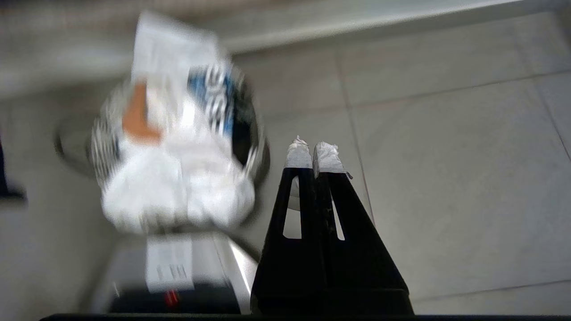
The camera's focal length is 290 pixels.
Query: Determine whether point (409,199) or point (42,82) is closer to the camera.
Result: point (409,199)
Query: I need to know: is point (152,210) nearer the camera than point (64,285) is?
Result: yes
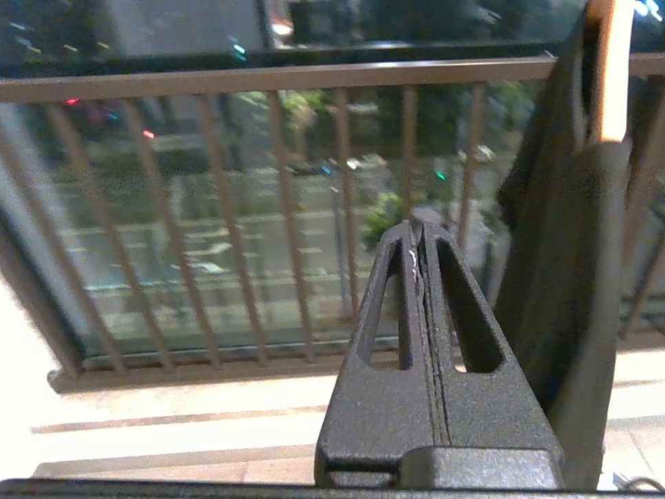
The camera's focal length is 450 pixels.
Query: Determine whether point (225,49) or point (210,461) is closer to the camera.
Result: point (225,49)
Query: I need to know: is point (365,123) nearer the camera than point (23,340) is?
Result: yes
